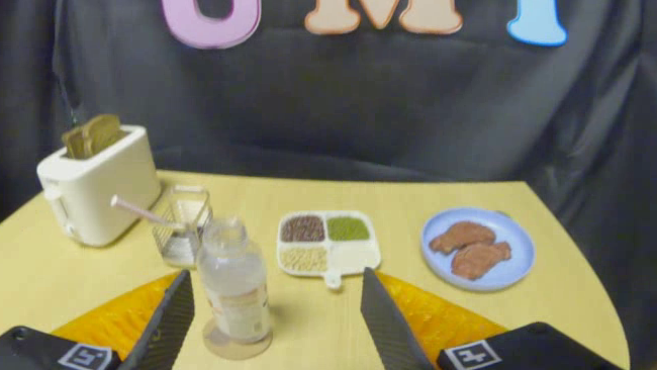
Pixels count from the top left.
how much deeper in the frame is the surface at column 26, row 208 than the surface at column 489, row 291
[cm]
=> The gap is 10.0 cm.
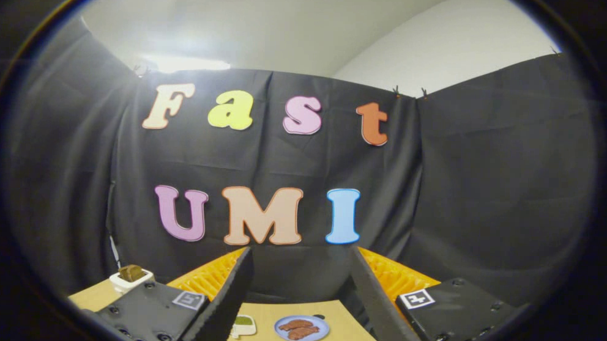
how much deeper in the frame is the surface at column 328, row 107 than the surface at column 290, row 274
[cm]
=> The gap is 21.0 cm.
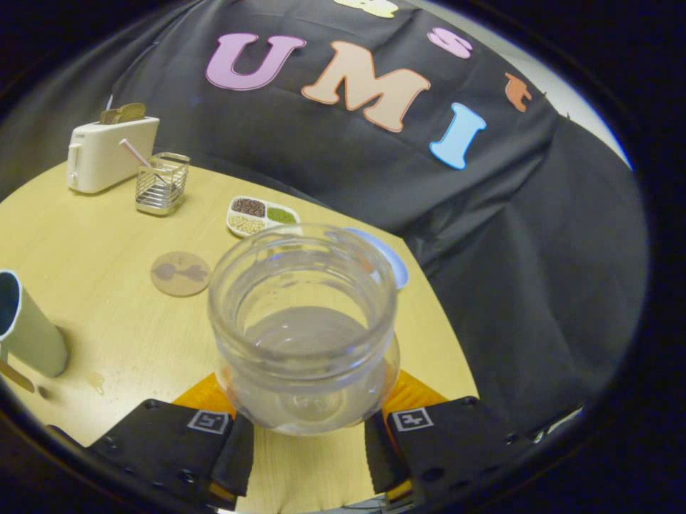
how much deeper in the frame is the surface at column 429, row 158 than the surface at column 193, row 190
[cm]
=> The gap is 28.5 cm.
